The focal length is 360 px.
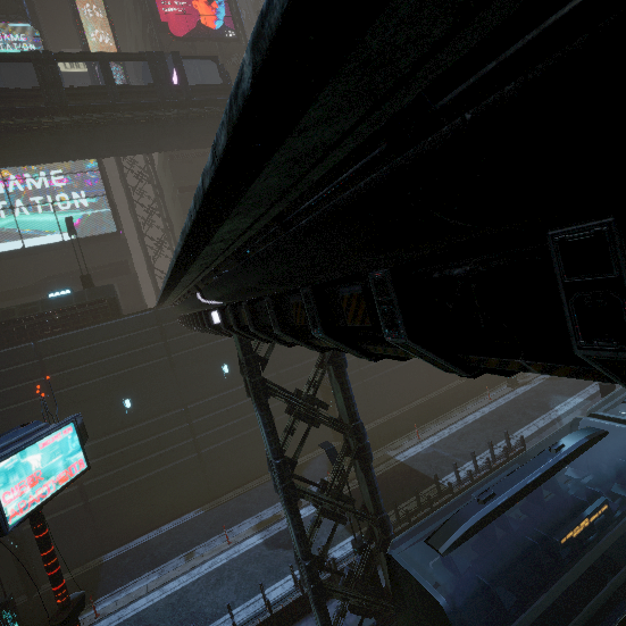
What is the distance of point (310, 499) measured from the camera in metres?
10.7

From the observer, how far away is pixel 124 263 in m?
31.0

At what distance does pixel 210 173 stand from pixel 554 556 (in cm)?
1100

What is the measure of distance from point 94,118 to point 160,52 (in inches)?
236

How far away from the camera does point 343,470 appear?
478 inches

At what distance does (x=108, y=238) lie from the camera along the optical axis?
30.6 metres

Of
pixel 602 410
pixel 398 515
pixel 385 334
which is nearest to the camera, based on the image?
pixel 385 334

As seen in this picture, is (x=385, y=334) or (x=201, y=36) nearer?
(x=385, y=334)

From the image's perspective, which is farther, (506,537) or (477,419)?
(477,419)

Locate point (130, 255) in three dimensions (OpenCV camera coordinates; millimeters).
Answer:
(-15363, -4878, 30024)

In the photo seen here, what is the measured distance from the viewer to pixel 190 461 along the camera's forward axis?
21.5 metres

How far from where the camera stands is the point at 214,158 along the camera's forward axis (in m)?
2.02

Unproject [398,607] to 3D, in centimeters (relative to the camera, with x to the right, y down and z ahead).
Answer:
(203, 704, 900)

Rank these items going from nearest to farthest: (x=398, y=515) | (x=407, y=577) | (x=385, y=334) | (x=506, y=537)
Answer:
1. (x=385, y=334)
2. (x=407, y=577)
3. (x=506, y=537)
4. (x=398, y=515)

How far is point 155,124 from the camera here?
2233 centimetres

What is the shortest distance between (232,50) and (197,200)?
41718 mm

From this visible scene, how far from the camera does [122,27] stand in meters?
41.2

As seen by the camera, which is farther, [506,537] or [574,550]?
[506,537]

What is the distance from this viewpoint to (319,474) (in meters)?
21.8

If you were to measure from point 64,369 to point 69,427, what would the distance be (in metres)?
11.6

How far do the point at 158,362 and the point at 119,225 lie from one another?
658 inches

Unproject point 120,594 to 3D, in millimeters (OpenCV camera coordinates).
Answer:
(-8567, 12511, 16448)

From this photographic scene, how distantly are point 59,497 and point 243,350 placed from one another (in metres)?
16.7
